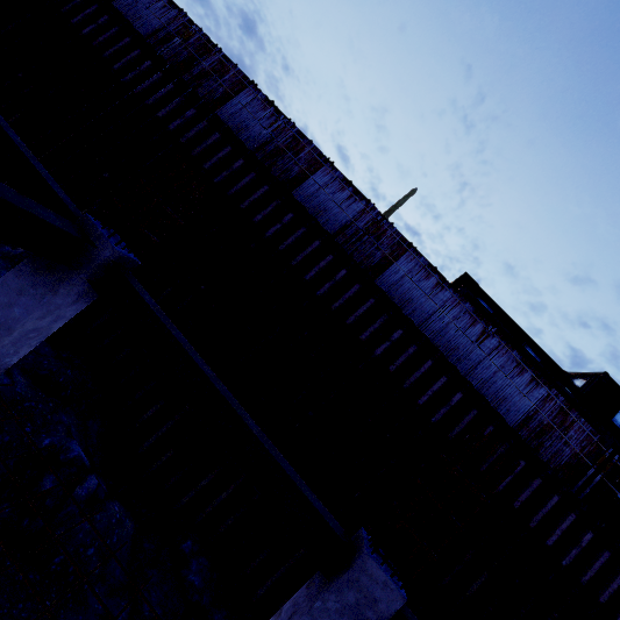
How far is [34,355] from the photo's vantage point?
7988 millimetres

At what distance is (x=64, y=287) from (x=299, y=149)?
9.76 m

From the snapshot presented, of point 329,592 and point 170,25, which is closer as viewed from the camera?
point 329,592

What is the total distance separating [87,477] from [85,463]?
0.23 m

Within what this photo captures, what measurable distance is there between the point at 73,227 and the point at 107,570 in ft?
19.1

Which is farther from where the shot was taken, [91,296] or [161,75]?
[161,75]

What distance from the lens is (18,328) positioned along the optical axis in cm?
456

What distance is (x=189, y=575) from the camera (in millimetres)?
7743

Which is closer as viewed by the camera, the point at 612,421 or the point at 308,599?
the point at 308,599

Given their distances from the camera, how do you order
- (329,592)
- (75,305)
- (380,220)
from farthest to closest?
(380,220)
(75,305)
(329,592)

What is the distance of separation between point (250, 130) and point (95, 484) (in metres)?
11.0

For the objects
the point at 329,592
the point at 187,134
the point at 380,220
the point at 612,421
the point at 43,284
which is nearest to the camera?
the point at 329,592

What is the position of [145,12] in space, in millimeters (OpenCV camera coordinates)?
(-5911, -10858, 13575)

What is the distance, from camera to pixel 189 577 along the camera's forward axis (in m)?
7.72

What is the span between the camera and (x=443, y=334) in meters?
11.2

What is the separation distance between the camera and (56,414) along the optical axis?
7.19m

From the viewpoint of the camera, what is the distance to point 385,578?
3870mm

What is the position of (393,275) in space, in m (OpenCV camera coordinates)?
(2.68, -1.13, 11.57)

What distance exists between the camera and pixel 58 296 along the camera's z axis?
15.0ft

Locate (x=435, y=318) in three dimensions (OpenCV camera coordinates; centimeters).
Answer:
(392, 22, 1130)

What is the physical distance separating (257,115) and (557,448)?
1416cm

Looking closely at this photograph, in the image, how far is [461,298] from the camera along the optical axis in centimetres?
1135

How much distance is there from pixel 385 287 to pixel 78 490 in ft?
28.8
